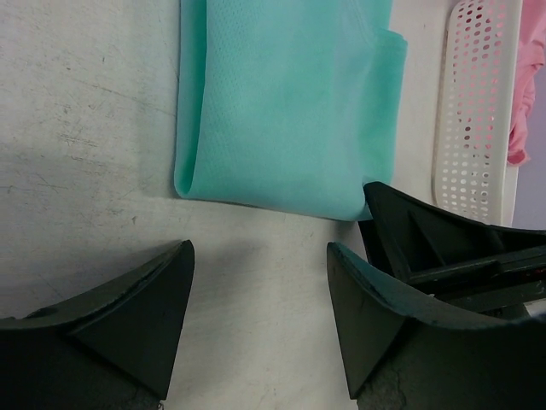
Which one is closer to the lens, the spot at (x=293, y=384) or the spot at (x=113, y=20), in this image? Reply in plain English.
It looks like the spot at (x=113, y=20) is nearer.
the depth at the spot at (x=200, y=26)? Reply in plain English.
It's 14.0 centimetres away.
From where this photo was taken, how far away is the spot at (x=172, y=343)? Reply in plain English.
Its depth is about 12.1 centimetres.
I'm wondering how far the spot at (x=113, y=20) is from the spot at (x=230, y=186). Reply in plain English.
Around 7.6 centimetres.
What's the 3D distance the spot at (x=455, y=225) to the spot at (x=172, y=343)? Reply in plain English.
roughly 19.4 centimetres
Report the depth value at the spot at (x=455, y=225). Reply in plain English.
22.5 centimetres or so.
